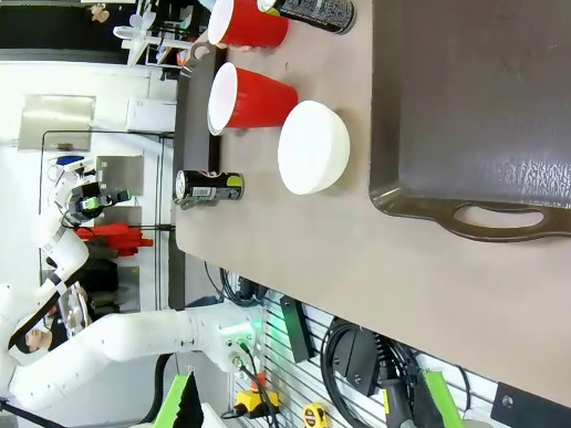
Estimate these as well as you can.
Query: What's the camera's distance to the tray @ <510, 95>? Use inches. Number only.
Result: 11.1
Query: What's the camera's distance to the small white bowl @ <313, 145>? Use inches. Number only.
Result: 17.9
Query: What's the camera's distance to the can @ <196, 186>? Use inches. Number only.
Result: 26.3
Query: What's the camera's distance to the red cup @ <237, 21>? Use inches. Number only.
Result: 20.3
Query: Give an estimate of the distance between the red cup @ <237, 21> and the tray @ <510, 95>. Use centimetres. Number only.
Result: 42.1
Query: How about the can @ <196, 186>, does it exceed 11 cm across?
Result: no
